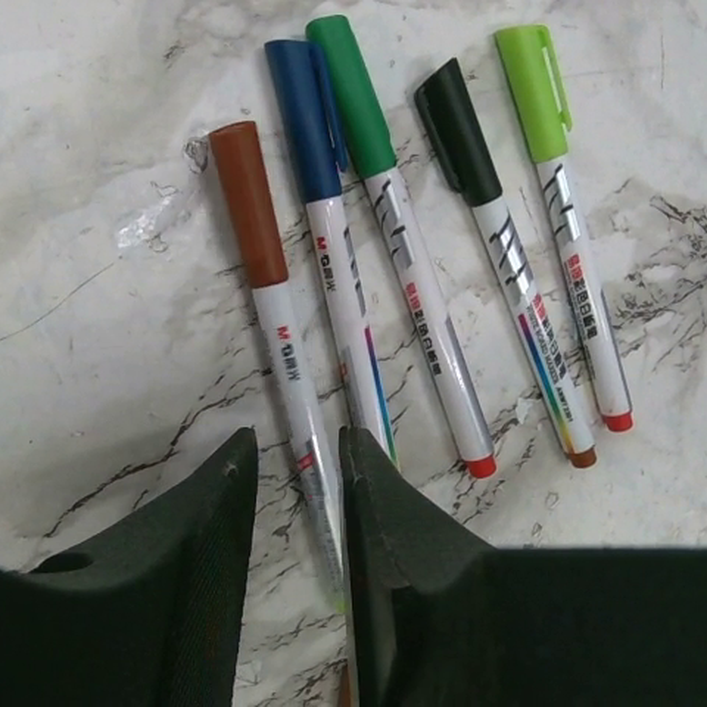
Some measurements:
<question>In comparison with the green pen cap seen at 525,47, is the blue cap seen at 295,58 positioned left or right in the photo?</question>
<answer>Left</answer>
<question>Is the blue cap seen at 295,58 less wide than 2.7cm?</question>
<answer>Yes</answer>
